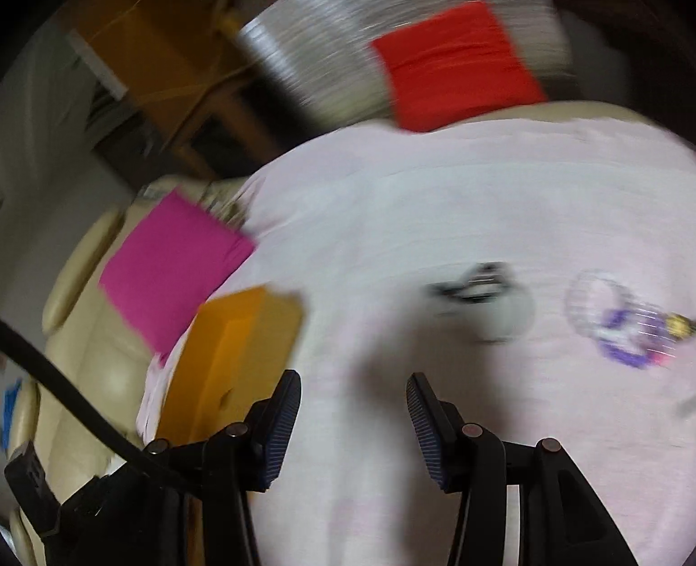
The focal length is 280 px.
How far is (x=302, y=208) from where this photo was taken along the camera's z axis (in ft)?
1.954

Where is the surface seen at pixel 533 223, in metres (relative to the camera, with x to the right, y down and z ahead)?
(0.182, -0.063, 0.227)

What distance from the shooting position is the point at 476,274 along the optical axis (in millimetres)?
231

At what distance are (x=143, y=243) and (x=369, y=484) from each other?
741mm

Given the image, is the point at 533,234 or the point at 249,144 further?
the point at 249,144

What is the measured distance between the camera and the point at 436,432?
0.069 m

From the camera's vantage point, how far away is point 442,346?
0.210 metres

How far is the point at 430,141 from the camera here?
0.465 meters

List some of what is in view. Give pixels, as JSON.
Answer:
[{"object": "ring", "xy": [477, 288]}]

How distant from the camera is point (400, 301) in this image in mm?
263

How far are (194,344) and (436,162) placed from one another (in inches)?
18.91

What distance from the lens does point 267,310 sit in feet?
0.938

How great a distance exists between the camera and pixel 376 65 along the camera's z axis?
0.702 m

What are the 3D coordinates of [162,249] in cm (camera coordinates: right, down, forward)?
(-46.0, -9.0, 58.0)

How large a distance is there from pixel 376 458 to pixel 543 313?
17.0cm

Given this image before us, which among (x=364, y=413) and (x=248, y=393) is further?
(x=248, y=393)

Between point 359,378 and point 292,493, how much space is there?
0.128 meters

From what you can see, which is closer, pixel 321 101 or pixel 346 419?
pixel 346 419
